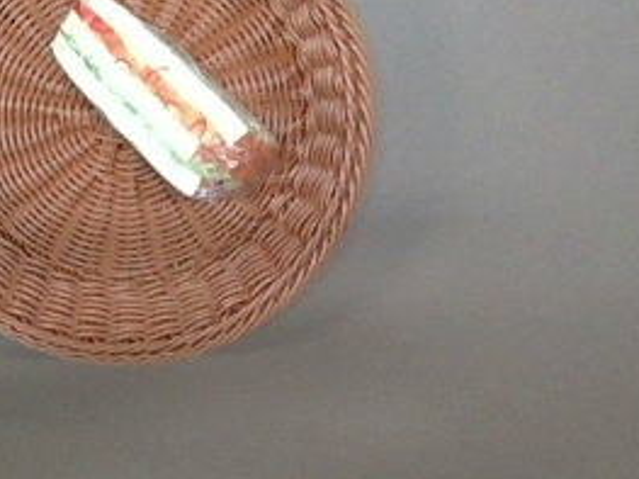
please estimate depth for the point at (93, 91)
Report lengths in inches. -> 20 inches
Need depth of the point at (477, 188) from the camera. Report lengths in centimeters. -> 62 centimeters
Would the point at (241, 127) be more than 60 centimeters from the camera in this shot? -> no
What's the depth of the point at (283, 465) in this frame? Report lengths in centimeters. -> 66 centimeters
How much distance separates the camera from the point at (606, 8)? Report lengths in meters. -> 0.61 meters
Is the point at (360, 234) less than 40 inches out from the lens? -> yes
